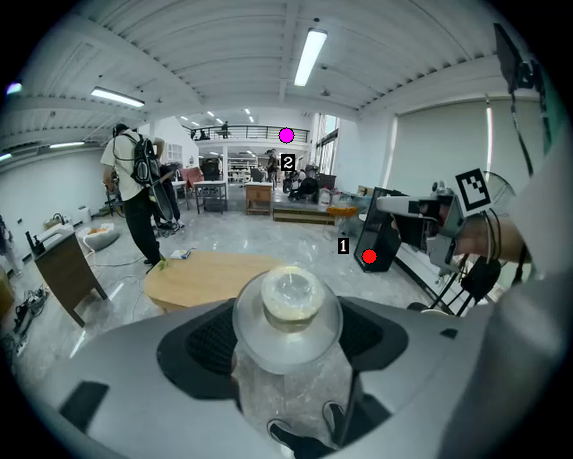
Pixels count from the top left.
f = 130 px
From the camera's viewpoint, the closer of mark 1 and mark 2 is mark 1.
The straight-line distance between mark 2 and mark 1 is four hundred fifty centimetres.
